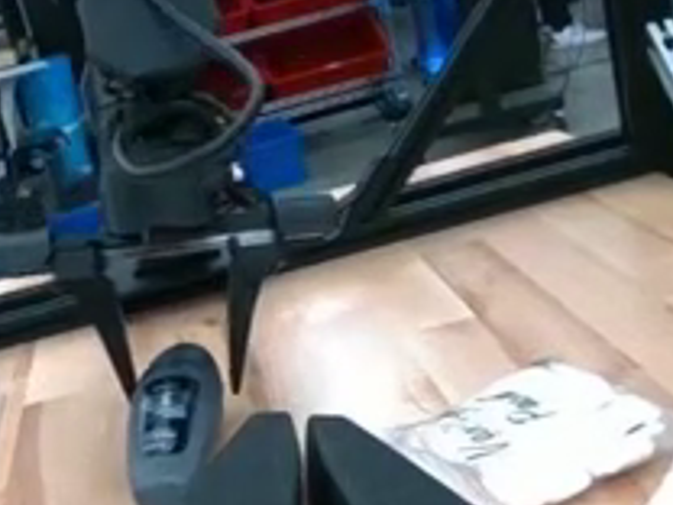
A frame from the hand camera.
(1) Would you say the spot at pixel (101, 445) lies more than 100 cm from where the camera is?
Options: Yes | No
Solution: No
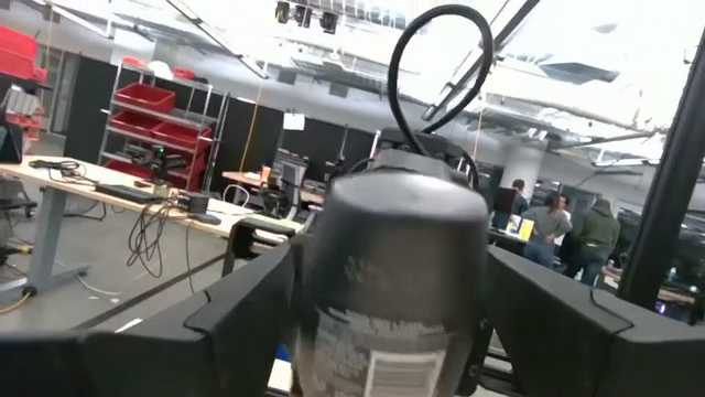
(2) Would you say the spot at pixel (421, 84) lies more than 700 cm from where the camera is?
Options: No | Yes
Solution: No
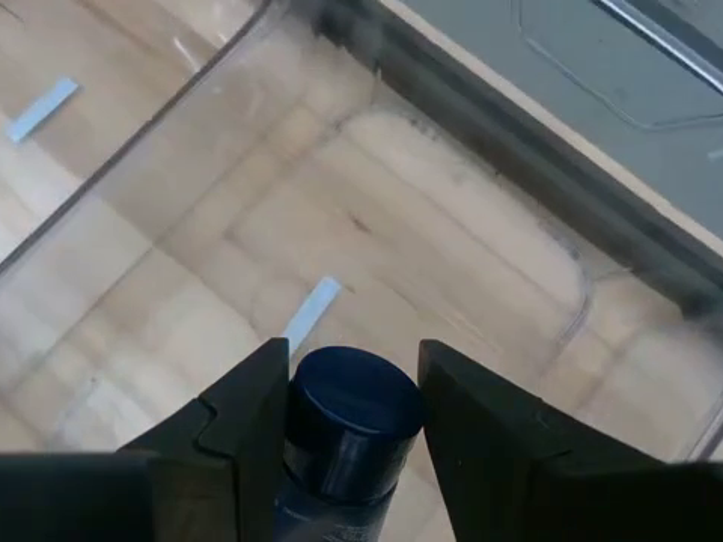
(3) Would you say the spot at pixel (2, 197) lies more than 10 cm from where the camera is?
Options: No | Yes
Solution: Yes
